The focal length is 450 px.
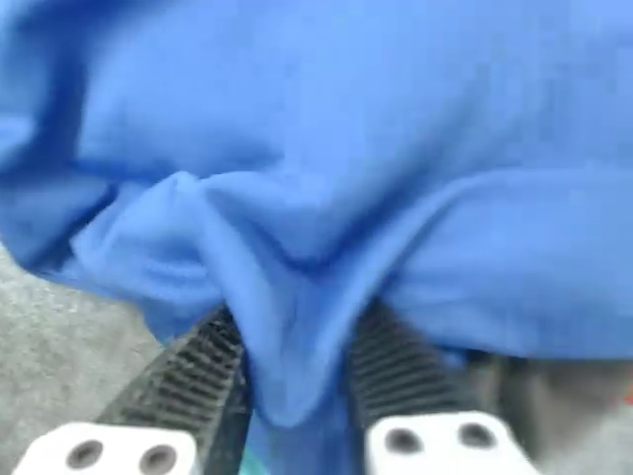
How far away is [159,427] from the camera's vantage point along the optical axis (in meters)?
0.08

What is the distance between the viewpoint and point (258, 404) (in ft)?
0.36

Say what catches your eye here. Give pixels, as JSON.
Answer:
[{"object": "blue shirt", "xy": [346, 148]}]

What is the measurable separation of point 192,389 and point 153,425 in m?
0.01

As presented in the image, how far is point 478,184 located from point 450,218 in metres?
0.01

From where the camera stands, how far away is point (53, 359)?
18.3 cm

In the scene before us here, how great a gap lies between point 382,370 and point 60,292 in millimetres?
145

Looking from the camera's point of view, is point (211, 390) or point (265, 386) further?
point (265, 386)

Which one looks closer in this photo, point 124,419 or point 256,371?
point 124,419

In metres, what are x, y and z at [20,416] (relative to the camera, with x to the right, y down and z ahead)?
(-0.119, 0.075, 0.184)

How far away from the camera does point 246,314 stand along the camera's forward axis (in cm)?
11.2

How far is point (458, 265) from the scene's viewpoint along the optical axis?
123 mm

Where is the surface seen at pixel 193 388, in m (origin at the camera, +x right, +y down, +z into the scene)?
(-0.023, 0.031, 0.090)

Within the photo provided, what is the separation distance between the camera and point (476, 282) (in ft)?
0.41

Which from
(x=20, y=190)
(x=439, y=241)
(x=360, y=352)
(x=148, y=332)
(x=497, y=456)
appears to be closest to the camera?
(x=497, y=456)

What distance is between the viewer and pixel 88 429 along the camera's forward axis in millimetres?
76

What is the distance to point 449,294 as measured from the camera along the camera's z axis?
12.6 centimetres

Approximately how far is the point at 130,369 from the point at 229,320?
95mm
